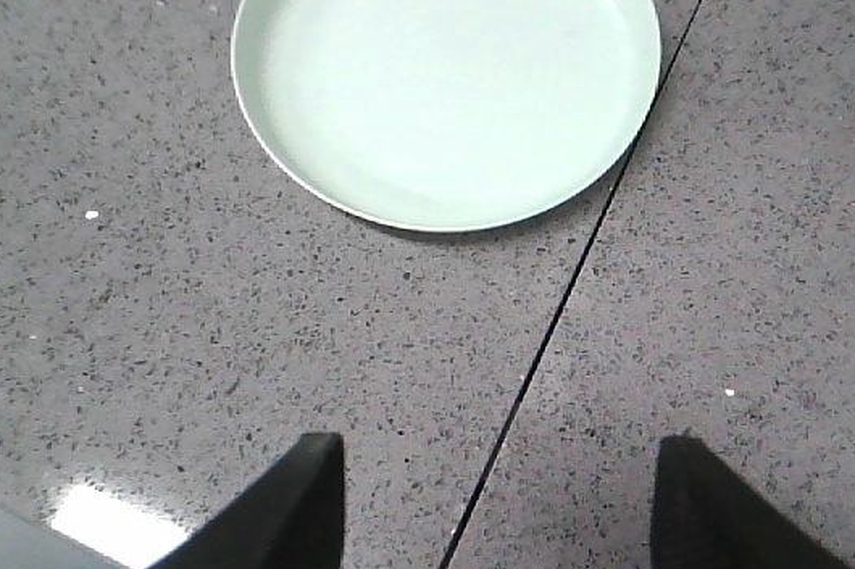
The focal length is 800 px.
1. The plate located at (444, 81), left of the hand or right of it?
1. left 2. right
1
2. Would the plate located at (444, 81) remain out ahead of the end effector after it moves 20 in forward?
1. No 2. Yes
1
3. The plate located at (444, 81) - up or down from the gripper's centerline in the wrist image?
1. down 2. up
2
